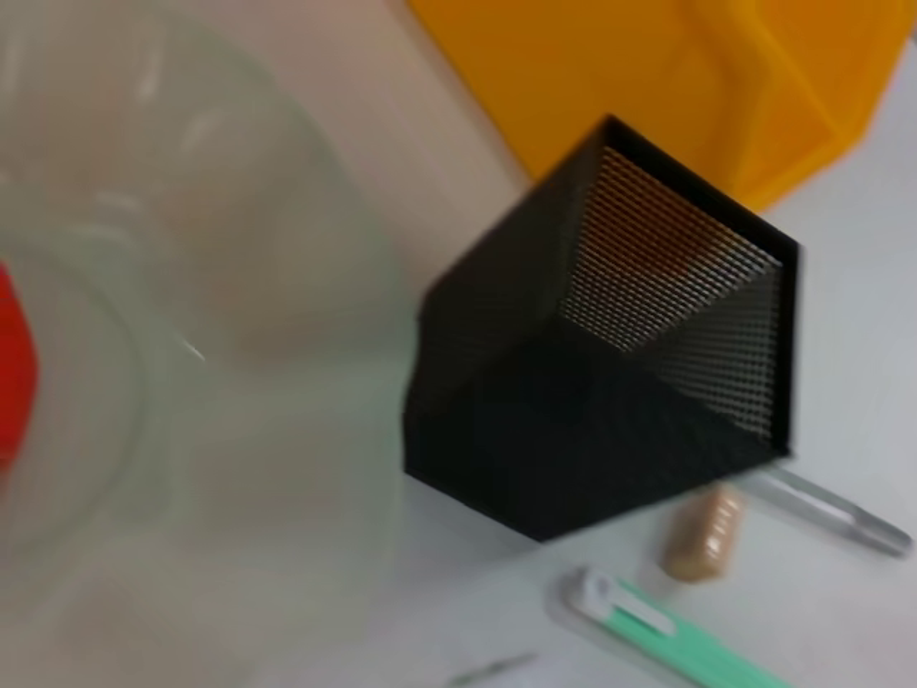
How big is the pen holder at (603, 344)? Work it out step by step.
Physical size: about 12.8 cm
Edge pixels: (504, 526), (728, 198)
Size in the image = sqrt((728 - 504)^2 + (526 - 198)^2) = 397 px
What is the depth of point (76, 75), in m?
0.261
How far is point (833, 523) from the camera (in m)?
0.368
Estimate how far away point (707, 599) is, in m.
0.328
